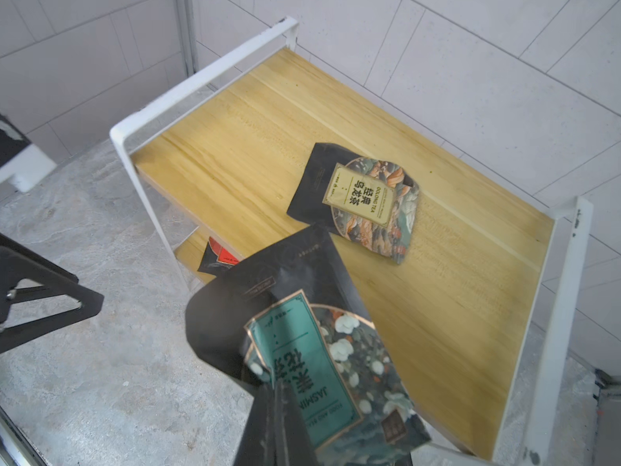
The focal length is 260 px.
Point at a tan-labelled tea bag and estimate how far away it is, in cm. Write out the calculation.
Location: (360, 199)
Opposite edges: (303, 174), (414, 220)
Apparent size = √((414 - 303)² + (220 - 174)²) = 120 px
True size ≈ 8.9 cm
Distance = focal length · true size / apparent size = 260 · 8.9 / 120 = 19.3 cm
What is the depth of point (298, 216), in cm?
18.9
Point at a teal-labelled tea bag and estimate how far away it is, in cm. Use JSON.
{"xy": [307, 353], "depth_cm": 9.9}
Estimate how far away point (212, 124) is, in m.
0.217
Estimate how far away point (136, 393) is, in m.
0.423
